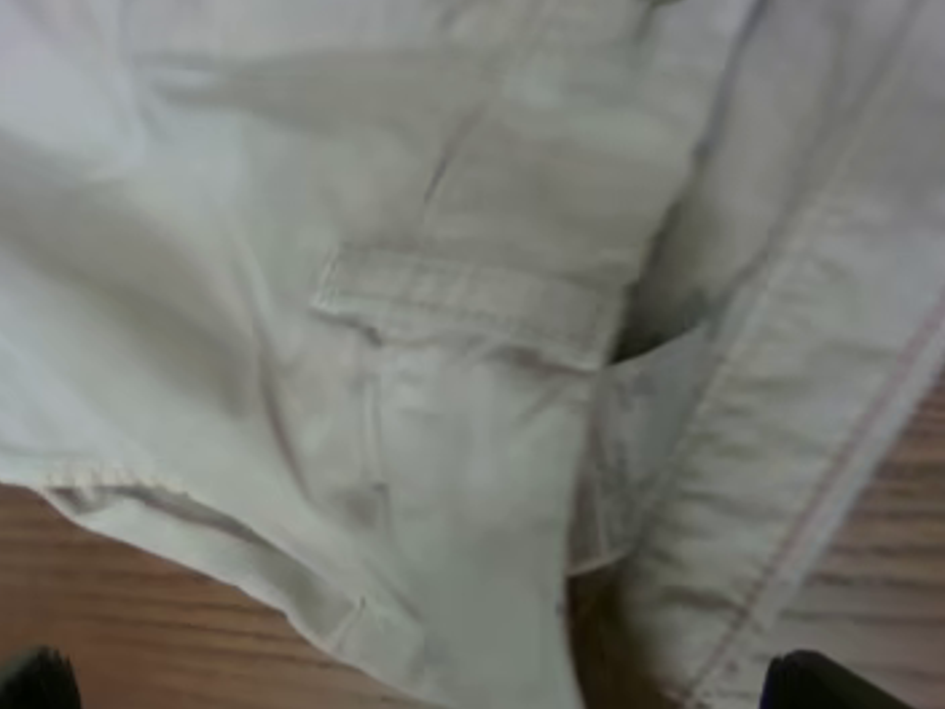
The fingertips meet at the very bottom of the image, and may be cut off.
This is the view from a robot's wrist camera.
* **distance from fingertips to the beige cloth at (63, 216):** 7 inches
